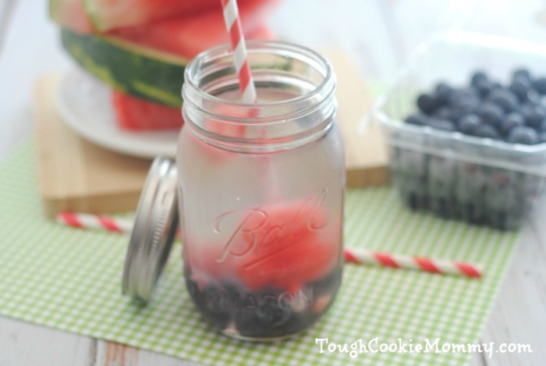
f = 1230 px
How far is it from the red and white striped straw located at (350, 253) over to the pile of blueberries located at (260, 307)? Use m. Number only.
0.082
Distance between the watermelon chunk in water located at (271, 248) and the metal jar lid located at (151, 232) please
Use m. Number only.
0.060
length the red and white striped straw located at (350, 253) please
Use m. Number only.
0.203
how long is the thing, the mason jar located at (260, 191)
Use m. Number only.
0.122
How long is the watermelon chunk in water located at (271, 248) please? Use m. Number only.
0.061
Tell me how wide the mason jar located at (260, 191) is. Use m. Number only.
0.067
